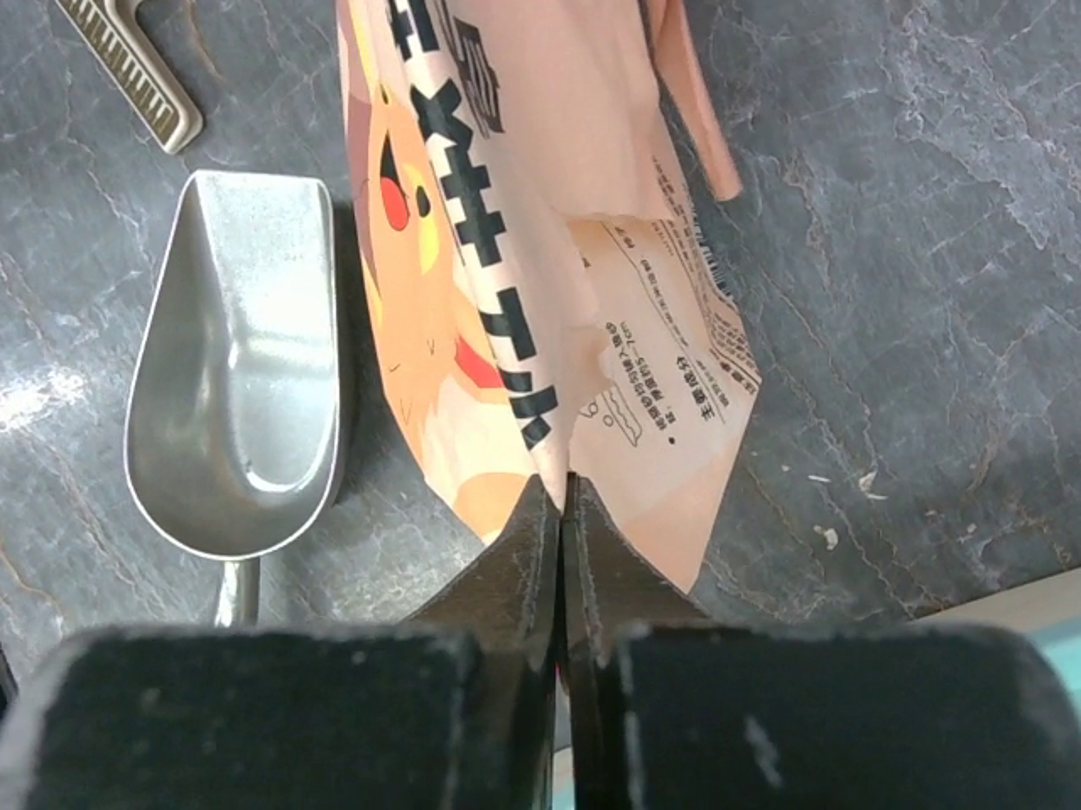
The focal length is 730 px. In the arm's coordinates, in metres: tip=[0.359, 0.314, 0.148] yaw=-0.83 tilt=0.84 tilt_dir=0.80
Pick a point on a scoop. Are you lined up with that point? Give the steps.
Scoop: at (239, 383)
Where the gripper would land if it went straight down: (588, 435)
Gap right in the picture ≈ -0.140 m
Gap up in the picture ≈ 0.021 m
Picture right, in the arm's axes = (cos(yaw), sin(yaw)) = (cos(-0.83), sin(-0.83)) = (0.675, -0.738)
Picture up, in the arm's axes = (-sin(yaw), cos(yaw)) = (0.738, 0.675)
Move = gap right × picture right + gap up × picture up = -0.140 × (0.675, -0.738) + 0.021 × (0.738, 0.675) = (-0.079, 0.117) m
Goal = tip + move = (0.359, 0.314) + (-0.079, 0.117) = (0.280, 0.431) m
Distance to move = √((-0.079)² + 0.117²) = 0.141 m
Lined up (within 0.02 m)? 0.141 ≥ 0.02, so no
